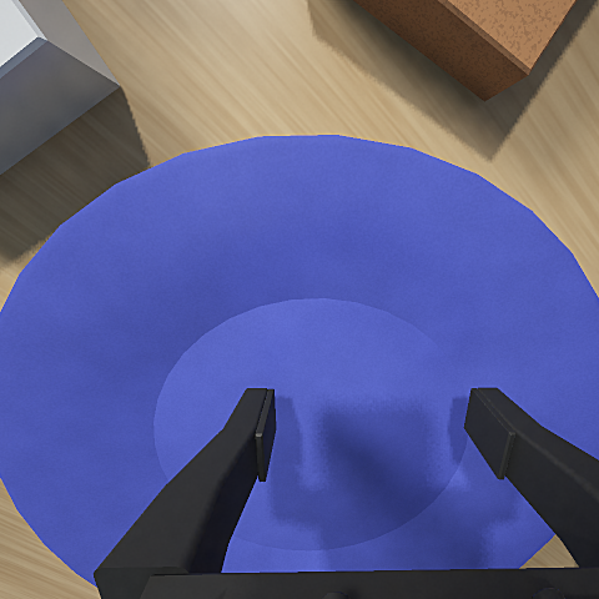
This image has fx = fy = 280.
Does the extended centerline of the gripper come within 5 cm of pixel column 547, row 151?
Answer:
No.
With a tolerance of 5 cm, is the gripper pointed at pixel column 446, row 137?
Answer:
No.
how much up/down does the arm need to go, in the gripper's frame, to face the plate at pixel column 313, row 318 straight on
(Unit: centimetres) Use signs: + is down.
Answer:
-2.9
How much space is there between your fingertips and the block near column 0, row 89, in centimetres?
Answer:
13.9
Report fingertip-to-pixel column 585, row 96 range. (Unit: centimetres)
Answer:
13.3
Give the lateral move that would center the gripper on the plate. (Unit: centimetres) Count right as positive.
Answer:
-2.2
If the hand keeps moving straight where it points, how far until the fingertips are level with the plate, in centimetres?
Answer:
1.8
